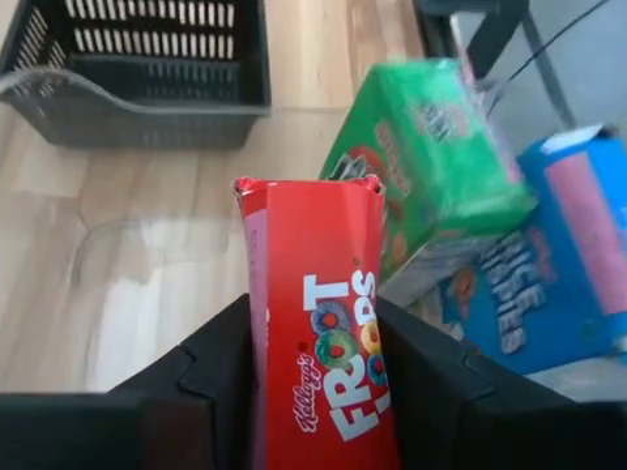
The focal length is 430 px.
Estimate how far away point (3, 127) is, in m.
0.284
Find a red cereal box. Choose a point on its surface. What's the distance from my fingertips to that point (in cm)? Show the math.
Where the fingertips would meet: pixel (320, 310), depth ≈ 10.9 cm
Red cereal box: pixel (312, 219), depth ≈ 8.1 cm
Forward = object depth − fingertip depth = 8.1 − 10.9 = -2.8 cm
Right of the fingertips ≈ -0.4 cm
Down from the fingertips ≈ -2.2 cm
Total distance = √(forward² + right² + down²) = √((-2.8)² + (-0.4)² + (-2.2)²) = 3.6 cm
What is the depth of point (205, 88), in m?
0.316
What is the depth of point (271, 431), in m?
0.074
